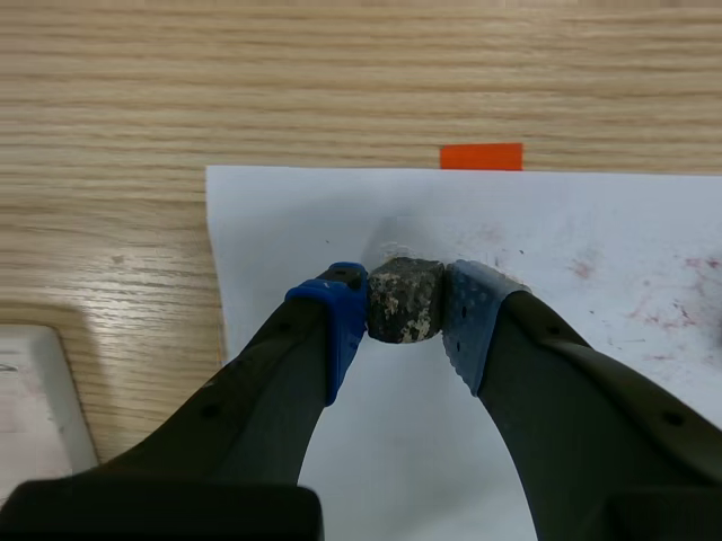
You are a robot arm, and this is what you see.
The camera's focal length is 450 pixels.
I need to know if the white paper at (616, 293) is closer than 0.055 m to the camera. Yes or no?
No
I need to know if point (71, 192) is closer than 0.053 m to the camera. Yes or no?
No
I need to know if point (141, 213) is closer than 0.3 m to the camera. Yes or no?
Yes
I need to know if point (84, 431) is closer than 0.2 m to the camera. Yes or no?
Yes
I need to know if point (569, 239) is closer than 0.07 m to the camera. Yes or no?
No
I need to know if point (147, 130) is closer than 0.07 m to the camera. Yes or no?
No
